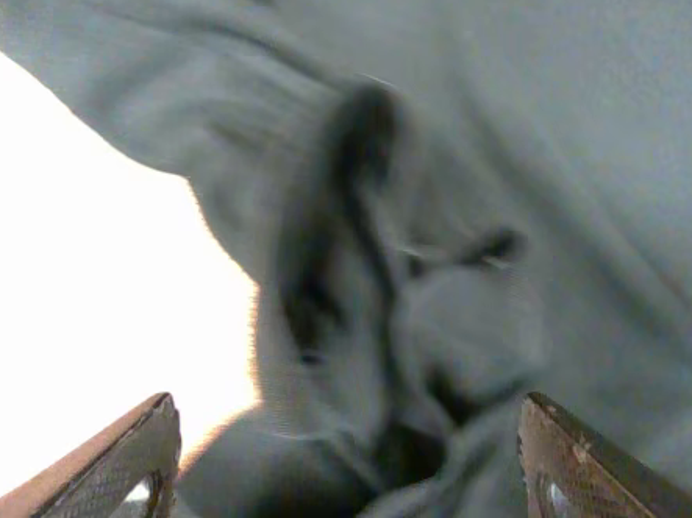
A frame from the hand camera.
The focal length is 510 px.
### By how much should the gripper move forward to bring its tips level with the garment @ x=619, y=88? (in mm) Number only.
170

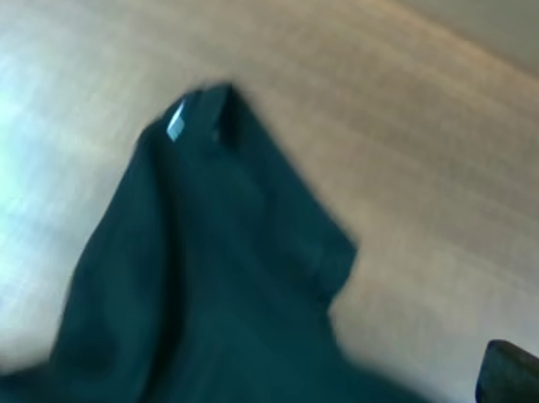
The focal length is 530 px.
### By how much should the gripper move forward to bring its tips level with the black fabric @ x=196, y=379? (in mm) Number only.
139

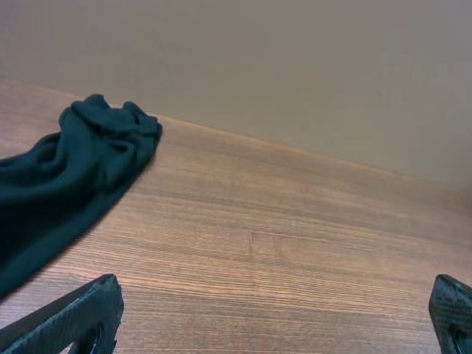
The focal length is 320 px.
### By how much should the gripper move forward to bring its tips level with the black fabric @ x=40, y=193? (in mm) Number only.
175

